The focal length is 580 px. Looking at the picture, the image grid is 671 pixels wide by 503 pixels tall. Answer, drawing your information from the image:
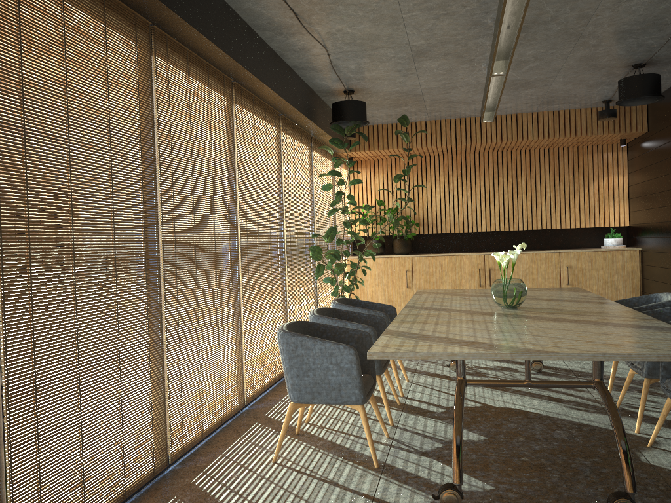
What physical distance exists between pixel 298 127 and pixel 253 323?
119 inches

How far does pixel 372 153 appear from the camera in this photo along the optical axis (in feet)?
33.1

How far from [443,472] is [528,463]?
60 centimetres

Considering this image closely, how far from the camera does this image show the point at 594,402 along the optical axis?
526 centimetres

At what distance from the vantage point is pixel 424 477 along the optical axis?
3.73 meters

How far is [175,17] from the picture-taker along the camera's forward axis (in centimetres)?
386

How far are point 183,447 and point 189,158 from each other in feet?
7.08

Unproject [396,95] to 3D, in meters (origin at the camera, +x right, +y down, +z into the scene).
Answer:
(0.82, -2.11, 7.88)

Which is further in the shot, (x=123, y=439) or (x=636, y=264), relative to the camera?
(x=636, y=264)

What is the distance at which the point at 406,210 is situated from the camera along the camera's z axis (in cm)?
1082

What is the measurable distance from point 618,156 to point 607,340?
7.90 metres

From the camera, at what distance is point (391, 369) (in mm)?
6901

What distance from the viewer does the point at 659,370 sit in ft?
14.4

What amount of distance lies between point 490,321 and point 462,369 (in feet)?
1.77

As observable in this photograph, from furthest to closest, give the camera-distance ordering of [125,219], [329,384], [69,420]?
[329,384] → [125,219] → [69,420]

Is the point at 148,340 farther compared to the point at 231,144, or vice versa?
the point at 231,144

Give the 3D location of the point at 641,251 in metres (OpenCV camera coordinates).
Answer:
(4.96, 0.01, 9.41)

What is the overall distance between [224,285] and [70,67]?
7.75ft

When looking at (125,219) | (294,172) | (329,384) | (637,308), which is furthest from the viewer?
(294,172)

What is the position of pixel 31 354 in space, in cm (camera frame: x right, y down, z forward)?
(-145, 49, 277)

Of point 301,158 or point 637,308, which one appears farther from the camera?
point 301,158

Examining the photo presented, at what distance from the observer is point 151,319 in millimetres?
4000

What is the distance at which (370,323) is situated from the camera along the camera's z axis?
17.8 feet
